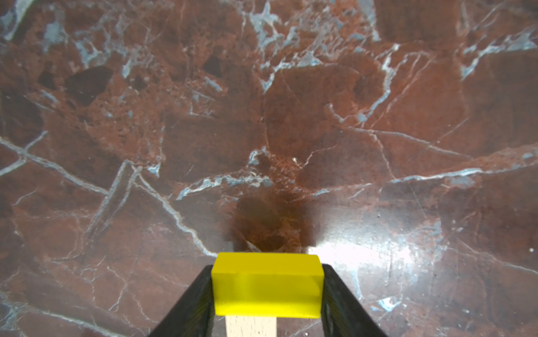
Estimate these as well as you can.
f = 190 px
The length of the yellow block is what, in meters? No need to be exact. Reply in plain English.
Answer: Based on the photo, the length of the yellow block is estimated at 0.05 metres.
